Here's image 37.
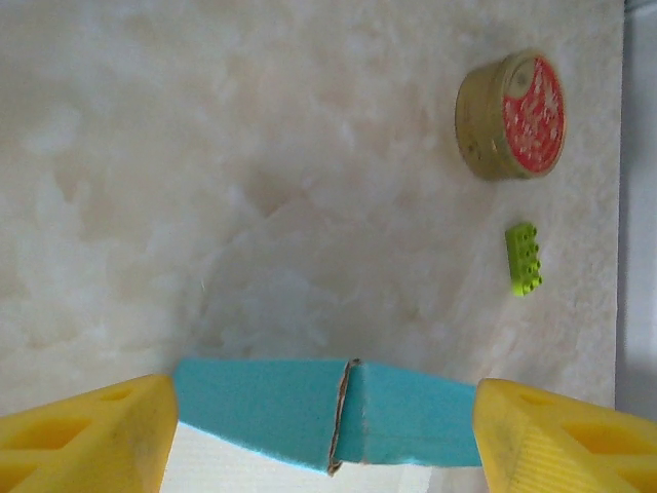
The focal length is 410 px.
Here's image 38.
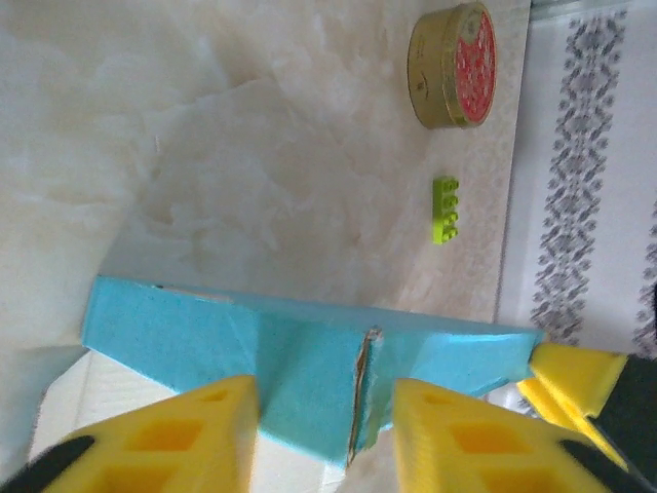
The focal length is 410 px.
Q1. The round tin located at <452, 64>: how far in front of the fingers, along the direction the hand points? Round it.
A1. 10 inches

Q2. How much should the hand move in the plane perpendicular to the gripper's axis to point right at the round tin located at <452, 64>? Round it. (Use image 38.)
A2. right: 4 inches / up: 3 inches

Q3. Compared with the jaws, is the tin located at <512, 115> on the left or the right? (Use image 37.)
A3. right

